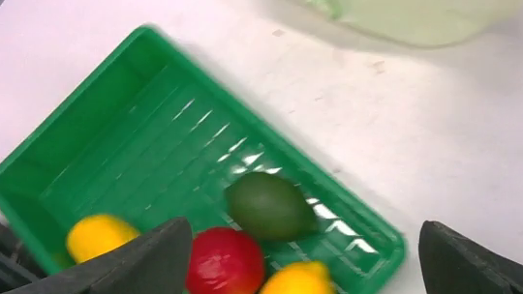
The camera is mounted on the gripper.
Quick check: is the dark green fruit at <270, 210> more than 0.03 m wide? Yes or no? yes
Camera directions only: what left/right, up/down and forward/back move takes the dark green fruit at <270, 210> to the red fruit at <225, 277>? left 0.038 m / down 0.057 m / back 0.017 m
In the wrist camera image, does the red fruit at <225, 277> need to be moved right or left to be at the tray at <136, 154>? left
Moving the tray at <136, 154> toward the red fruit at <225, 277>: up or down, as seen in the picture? down
